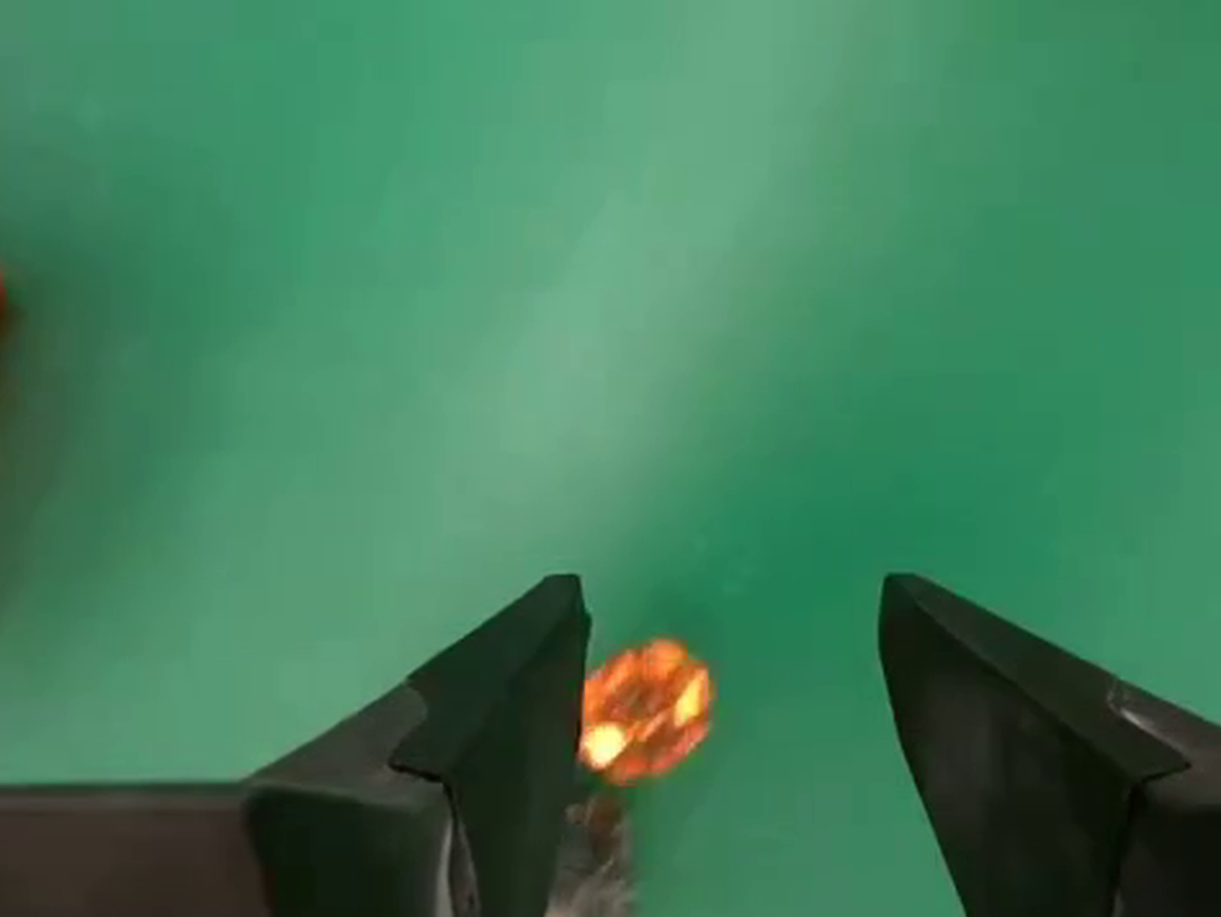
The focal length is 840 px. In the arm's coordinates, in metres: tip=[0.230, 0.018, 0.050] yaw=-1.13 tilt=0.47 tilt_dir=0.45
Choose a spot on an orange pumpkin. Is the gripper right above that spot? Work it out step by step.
Orange pumpkin: pixel (647, 709)
Going straight down, the gripper lands at: (711, 605)
Error right in the picture ~ -0.013 m
Error up in the picture ~ -0.017 m
Picture right, in the arm's axes = (cos(yaw), sin(yaw)) = (cos(-1.13), sin(-1.13)) = (0.427, -0.904)
Picture up, in the arm's axes = (-sin(yaw), cos(yaw)) = (0.904, 0.427)
Move = error right * picture right + error up * picture up = -0.013 * (0.427, -0.904) + (-0.017) * (0.904, 0.427) = (-0.021, 0.004) m
New position = tip + move = (0.230, 0.018) + (-0.021, 0.004) = (0.209, 0.022) m
Length of the move = sqrt((-0.021)**2 + 0.004**2) = 0.021 m
Lined up (within 0.02 m)? 0.021 >= 0.02, so no
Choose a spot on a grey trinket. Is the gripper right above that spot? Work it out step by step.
Grey trinket: pixel (586, 871)
Going straight down, the gripper lands at: (711, 605)
Error right in the picture ~ -0.023 m
Error up in the picture ~ -0.047 m
Picture right, in the arm's axes = (cos(yaw), sin(yaw)) = (cos(-1.13), sin(-1.13)) = (0.427, -0.904)
Picture up, in the arm's axes = (-sin(yaw), cos(yaw)) = (0.904, 0.427)
Move = error right * picture right + error up * picture up = -0.023 * (0.427, -0.904) + (-0.047) * (0.904, 0.427) = (-0.052, 0.001) m
New position = tip + move = (0.230, 0.018) + (-0.052, 0.001) = (0.178, 0.019) m
Length of the move = sqrt((-0.052)**2 + 0.001**2) = 0.052 m
Lined up (within 0.02 m)? 0.052 >= 0.02, so no
